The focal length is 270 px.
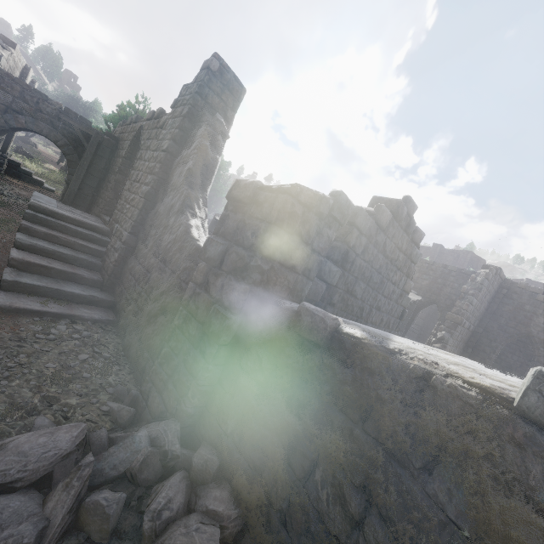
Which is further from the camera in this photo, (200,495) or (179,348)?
(179,348)

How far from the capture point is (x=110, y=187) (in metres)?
12.2

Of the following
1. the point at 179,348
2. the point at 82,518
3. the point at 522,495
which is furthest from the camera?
the point at 179,348

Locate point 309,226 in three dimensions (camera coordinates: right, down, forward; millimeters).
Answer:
(556, -668, 3998)

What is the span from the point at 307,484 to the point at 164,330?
363 centimetres

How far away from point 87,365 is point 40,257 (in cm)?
392

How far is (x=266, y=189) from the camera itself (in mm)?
3861

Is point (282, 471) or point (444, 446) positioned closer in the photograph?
point (444, 446)

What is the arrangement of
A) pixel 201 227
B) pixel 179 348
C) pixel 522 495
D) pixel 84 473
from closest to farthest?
1. pixel 522 495
2. pixel 84 473
3. pixel 179 348
4. pixel 201 227

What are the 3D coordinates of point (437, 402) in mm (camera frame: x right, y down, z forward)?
(1387, 1094, 2281)

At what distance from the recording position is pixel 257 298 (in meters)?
3.85

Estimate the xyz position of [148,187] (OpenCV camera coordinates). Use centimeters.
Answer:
(-348, -238, 766)

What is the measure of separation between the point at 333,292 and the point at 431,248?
4347 centimetres

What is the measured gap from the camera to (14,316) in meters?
5.58

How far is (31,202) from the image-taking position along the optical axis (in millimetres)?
8523

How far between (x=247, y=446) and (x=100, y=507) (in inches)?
59.1

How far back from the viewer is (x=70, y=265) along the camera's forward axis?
779 cm

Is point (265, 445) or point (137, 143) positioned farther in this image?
point (137, 143)

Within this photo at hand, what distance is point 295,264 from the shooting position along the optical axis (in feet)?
13.5

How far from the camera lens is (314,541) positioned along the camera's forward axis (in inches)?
95.9

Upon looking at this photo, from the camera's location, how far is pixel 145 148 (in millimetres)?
10195

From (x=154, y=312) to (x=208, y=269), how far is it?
2.24 metres

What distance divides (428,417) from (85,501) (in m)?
3.29
